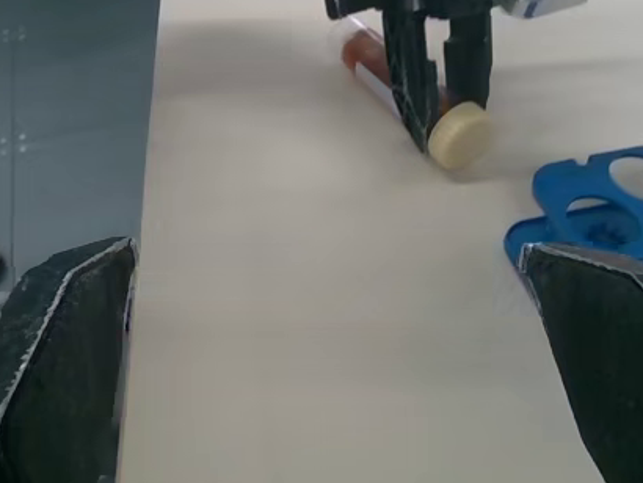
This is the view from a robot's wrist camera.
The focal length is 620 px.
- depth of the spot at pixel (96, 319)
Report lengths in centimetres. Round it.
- 8 centimetres.
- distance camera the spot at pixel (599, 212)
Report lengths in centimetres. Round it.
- 27 centimetres.
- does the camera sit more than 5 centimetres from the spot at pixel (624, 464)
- Yes.
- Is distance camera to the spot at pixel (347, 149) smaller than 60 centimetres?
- Yes.
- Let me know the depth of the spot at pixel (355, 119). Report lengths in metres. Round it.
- 0.33 metres.
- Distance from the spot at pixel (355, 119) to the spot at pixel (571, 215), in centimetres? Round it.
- 12 centimetres.
